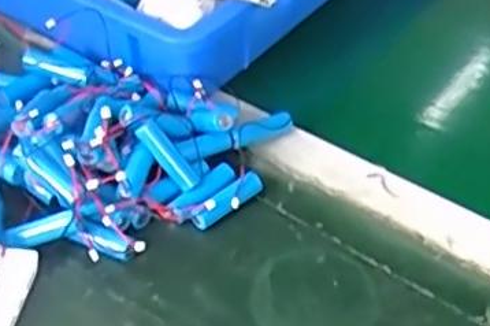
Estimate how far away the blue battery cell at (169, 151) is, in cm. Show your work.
Edge pixels: (141, 123), (193, 187)
True span ≈ 5.2 cm
Span in pixels = sqrt((193 - 141)^2 + (187 - 123)^2) = 82 px
Focal length ≈ 770 px
Distance from the camera = focal length * true span / span in pixels = 770 * 5.2 / 82 = 48.8 cm
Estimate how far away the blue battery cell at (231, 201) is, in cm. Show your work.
Edge pixels: (193, 225), (260, 178)
True span ≈ 5.1 cm
Span in pixels = sqrt((260 - 193)^2 + (225 - 178)^2) = 82 px
Distance from the camera = focal length * true span / span in pixels = 770 * 5.1 / 82 = 47.9 cm
